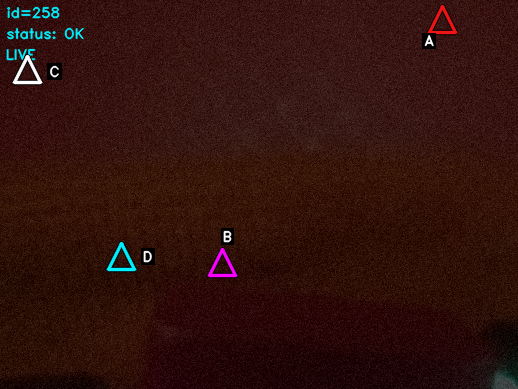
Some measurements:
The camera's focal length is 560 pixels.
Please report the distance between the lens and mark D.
9.3 cm
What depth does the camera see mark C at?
10.1 cm
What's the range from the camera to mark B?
9.4 cm
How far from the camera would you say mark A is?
9.7 cm
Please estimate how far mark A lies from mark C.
7.5 cm
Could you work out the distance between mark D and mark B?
1.7 cm
